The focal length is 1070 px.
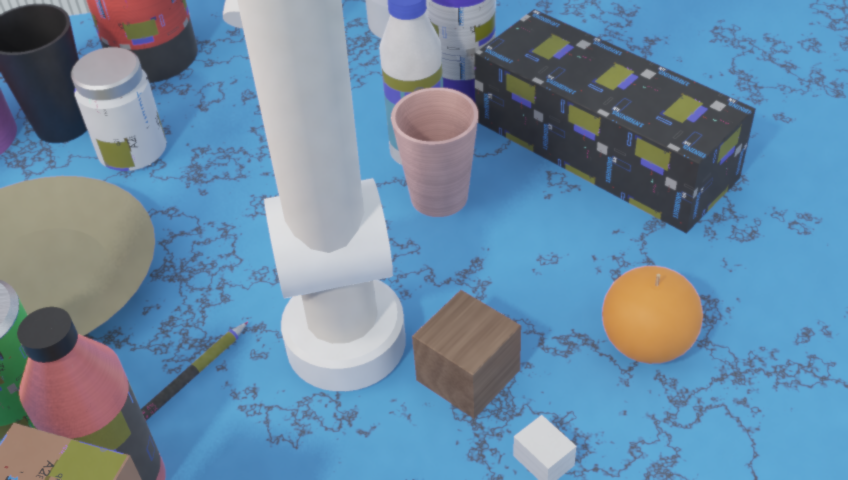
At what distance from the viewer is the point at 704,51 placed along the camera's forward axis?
100.5 centimetres

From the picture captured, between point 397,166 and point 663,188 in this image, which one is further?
point 397,166

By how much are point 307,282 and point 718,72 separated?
0.494 metres

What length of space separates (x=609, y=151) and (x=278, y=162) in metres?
0.336

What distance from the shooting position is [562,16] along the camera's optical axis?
41.53 inches

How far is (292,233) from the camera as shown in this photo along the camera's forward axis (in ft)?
2.196

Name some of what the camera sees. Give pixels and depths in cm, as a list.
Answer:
- pen (191, 371): 76.8 cm
- bottle (82, 391): 61.2 cm

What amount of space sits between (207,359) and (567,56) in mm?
382

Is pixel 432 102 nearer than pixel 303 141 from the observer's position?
No

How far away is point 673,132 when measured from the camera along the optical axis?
0.815 m

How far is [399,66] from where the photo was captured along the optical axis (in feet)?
2.752

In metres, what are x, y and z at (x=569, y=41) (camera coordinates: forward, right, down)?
(0.900, 0.123, -0.168)

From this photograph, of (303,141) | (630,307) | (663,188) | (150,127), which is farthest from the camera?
(150,127)

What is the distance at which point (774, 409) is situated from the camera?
731mm

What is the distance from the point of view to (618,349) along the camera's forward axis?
0.748 m

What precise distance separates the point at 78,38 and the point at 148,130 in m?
0.227

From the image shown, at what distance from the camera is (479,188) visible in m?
0.894

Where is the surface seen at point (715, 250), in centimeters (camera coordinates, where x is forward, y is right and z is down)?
(83.3, 22.8, 0.8)
